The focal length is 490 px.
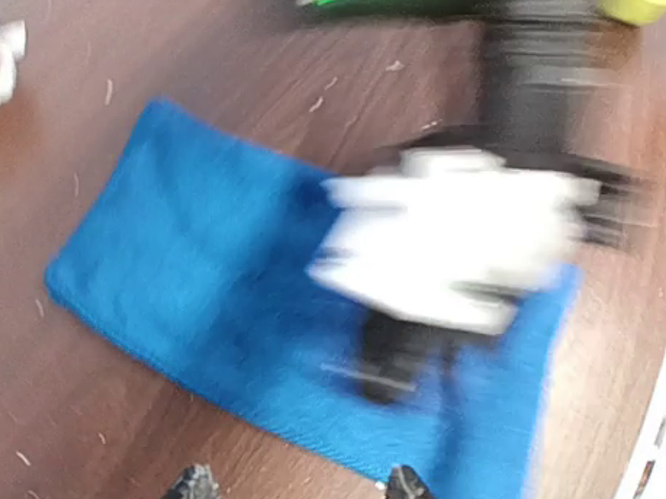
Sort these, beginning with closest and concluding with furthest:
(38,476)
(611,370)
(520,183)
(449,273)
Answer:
(449,273) → (520,183) → (38,476) → (611,370)

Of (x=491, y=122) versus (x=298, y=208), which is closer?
(x=491, y=122)

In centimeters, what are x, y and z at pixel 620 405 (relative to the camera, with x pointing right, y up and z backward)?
(16.7, -9.0, -24.1)

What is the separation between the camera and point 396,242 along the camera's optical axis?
13.8 centimetres

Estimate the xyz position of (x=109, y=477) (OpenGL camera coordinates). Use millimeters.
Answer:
(-114, -121, -218)

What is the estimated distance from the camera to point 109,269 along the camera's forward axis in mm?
255

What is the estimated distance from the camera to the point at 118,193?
276 mm

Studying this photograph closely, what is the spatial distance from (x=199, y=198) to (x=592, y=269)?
242 millimetres

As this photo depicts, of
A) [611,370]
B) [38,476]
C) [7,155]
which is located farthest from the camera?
[7,155]

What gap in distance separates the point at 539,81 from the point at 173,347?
20.8 centimetres

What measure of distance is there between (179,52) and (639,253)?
1.164ft

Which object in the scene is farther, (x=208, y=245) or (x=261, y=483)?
(x=208, y=245)

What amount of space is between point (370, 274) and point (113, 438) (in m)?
0.18

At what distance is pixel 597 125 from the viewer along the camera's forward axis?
12.58 inches

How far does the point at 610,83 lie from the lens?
339mm

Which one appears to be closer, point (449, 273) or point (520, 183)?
point (449, 273)

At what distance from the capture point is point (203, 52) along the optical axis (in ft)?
1.10

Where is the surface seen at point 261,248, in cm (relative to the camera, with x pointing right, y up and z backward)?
(-3.9, 0.0, -26.5)

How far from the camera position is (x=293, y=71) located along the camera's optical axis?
328 millimetres

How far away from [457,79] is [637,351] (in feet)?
0.72

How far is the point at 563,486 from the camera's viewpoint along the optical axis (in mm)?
223

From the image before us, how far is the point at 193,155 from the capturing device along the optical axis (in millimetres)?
285

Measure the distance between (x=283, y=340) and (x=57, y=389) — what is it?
0.13 m
